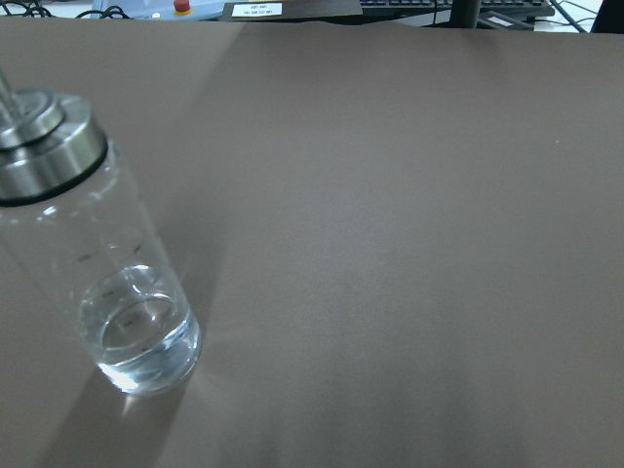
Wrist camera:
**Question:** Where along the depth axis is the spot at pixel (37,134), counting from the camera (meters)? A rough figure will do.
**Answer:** I'd say 0.15 meters.

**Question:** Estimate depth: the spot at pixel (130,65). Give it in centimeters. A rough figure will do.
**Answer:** It's about 55 centimeters away.

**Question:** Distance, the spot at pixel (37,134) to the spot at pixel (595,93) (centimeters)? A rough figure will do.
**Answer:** Just about 51 centimeters.

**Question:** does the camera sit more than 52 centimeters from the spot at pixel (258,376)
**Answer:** no

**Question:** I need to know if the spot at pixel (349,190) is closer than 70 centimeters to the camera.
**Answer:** yes

